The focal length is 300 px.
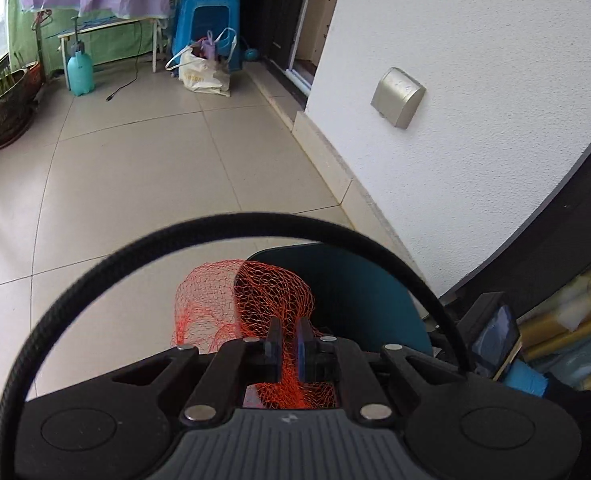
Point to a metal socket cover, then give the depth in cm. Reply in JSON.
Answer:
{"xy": [398, 97], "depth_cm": 51.9}

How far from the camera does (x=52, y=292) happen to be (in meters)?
0.498

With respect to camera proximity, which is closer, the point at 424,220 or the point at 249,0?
the point at 424,220

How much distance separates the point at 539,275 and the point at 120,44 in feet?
6.493

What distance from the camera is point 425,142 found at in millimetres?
542

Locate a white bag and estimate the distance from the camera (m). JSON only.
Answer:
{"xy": [204, 75], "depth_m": 1.024}

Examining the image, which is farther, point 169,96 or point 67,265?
point 169,96

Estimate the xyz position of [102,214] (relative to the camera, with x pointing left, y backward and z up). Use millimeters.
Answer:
(505, -653, 72)

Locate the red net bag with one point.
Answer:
(252, 299)

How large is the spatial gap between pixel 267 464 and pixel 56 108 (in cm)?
152.4

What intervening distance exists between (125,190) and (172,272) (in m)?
0.309

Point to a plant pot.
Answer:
(2,107)

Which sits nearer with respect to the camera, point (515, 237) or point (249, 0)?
point (515, 237)

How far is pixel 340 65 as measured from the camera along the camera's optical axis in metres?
0.702

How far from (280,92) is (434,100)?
82.3 centimetres

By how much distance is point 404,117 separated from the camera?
1.787ft

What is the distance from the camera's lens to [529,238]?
0.444 m

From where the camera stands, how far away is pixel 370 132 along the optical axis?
686mm

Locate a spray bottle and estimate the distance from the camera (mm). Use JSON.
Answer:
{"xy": [80, 71], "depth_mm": 888}

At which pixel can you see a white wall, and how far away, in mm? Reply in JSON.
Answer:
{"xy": [472, 127], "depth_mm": 428}

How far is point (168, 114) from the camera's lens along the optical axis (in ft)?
3.168

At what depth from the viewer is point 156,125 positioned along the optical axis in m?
0.913

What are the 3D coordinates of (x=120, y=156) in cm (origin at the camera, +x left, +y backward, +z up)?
(55.0, -79.1, 27.0)
